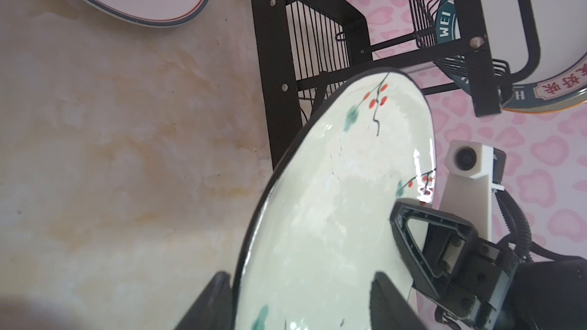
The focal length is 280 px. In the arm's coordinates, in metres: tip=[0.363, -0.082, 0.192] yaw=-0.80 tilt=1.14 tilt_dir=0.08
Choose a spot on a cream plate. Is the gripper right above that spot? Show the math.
Cream plate: pixel (358, 160)
Spot straight below the gripper: (260, 285)
Offset right in the picture ≈ 0.062 m
Offset up in the picture ≈ 0.053 m
Picture right, in the arm's axes = (cos(yaw), sin(yaw)) = (cos(-0.80), sin(-0.80)) = (0.697, -0.717)
Picture up, in the arm's axes = (-sin(yaw), cos(yaw)) = (0.717, 0.697)
Move = offset right * picture right + offset up * picture up = 0.062 * (0.697, -0.717) + 0.053 * (0.717, 0.697) = (0.081, -0.008) m
New position = tip + move = (0.363, -0.082) + (0.081, -0.008) = (0.444, -0.090) m
Length of the move = sqrt(0.081^2 + (-0.008)^2) = 0.081 m
Lined up (within 0.02 m)? 0.081 >= 0.02, so no
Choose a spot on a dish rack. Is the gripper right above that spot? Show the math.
Dish rack: pixel (316, 48)
Spot straight below the gripper: (260, 285)
Offset right in the picture ≈ 0.272 m
Offset up in the picture ≈ 0.286 m
Picture right, in the arm's axes = (cos(yaw), sin(yaw)) = (cos(-0.80), sin(-0.80)) = (0.697, -0.717)
Picture up, in the arm's axes = (-sin(yaw), cos(yaw)) = (0.717, 0.697)
Move = offset right * picture right + offset up * picture up = 0.272 * (0.697, -0.717) + 0.286 * (0.717, 0.697) = (0.395, 0.004) m
New position = tip + move = (0.363, -0.082) + (0.395, 0.004) = (0.758, -0.078) m
Length of the move = sqrt(0.395^2 + 0.004^2) = 0.395 m
Lined up (within 0.02 m)? 0.395 >= 0.02, so no
